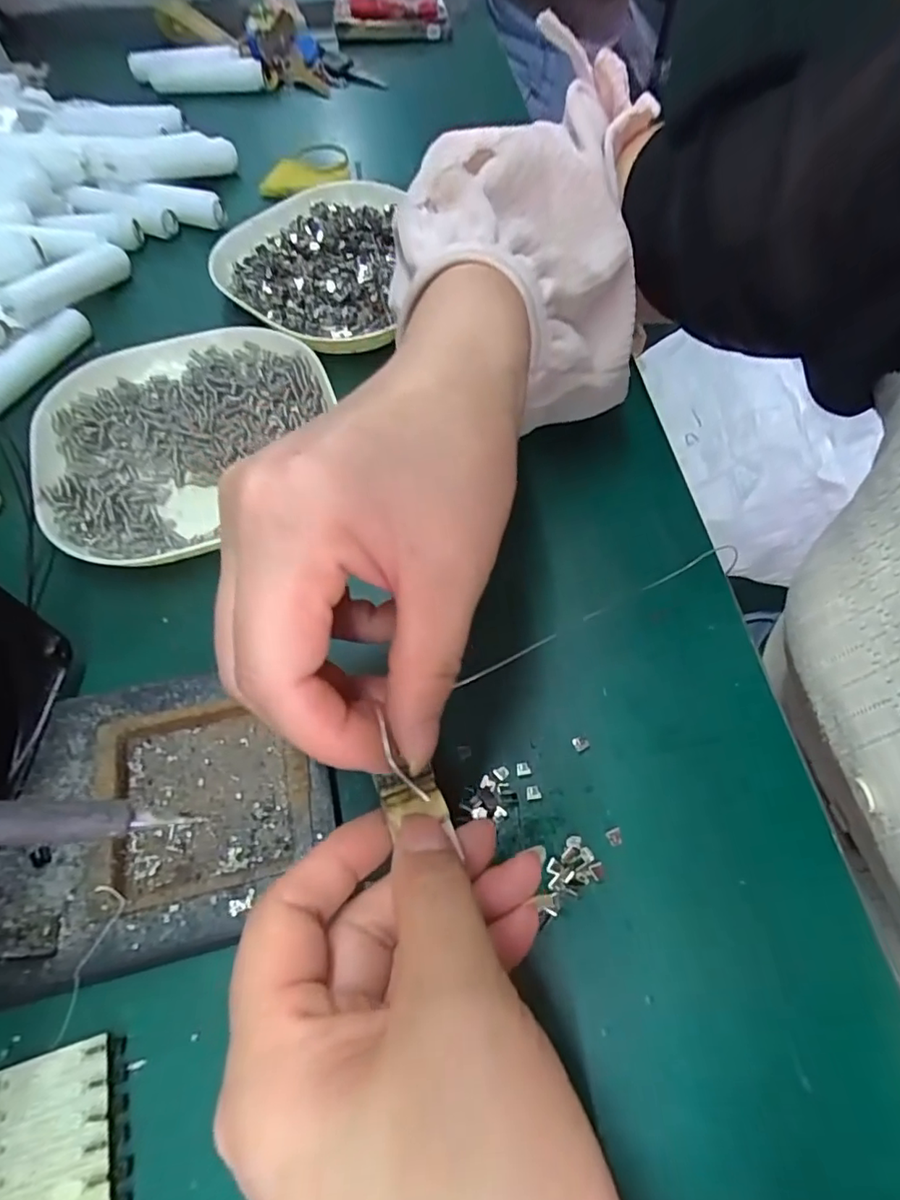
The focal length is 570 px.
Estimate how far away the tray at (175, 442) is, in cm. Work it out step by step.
Edges: (38, 405), (333, 405)
Physical span ≈ 14.7 cm
Apparent span = 333 - 38 = 295 px
Distance from the camera = focal length * physical span / apparent span = 570 * 14.7 / 295 = 28.4 cm
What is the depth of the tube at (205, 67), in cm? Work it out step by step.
Edges: (132, 74), (262, 69)
Physical span ≈ 10.8 cm
Apparent span = sqrt((262 - 132)^2 + (74 - 69)^2) = 130 px
Distance from the camera = focal length * physical span / apparent span = 570 * 10.8 / 130 = 47.4 cm
